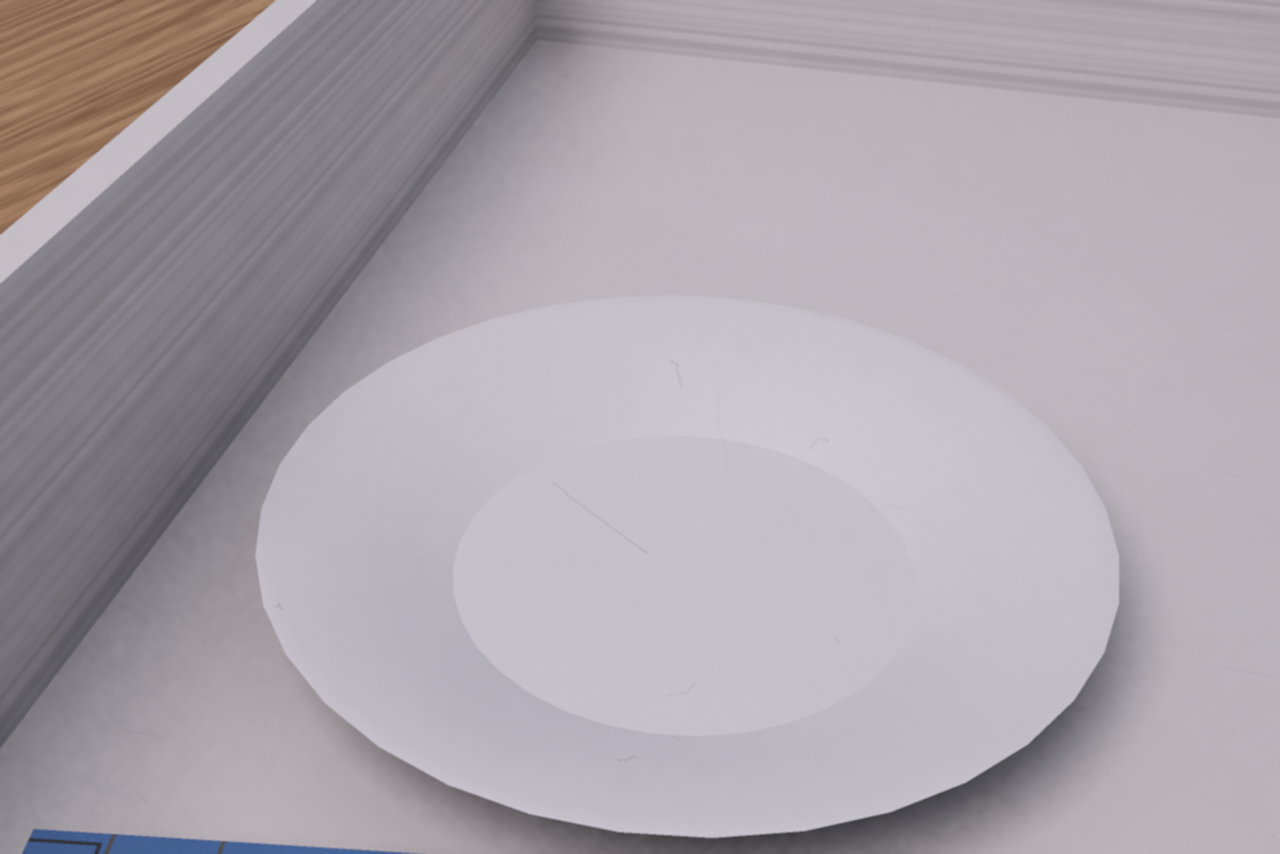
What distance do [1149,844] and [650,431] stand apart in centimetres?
12.9

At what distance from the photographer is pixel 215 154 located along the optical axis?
1.021ft

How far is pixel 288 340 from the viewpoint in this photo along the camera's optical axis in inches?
14.13

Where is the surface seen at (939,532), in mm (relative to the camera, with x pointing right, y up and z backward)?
(56, -20, -306)

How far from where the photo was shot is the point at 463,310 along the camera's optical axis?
383mm

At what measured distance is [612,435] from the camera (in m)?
0.334

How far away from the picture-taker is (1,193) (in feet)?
1.423

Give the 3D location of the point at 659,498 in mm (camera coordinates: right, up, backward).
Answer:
(4, -14, -318)

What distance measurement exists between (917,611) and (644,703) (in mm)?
54

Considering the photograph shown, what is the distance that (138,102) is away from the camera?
0.484m

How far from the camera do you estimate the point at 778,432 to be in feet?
1.095

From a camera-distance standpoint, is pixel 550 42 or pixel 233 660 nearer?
pixel 233 660

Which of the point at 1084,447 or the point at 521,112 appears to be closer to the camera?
the point at 1084,447

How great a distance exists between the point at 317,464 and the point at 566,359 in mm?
62

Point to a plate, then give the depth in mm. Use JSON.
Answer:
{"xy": [687, 566], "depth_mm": 301}

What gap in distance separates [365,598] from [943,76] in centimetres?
29.3

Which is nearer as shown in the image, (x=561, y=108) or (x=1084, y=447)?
(x=1084, y=447)

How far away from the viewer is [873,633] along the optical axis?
287 mm
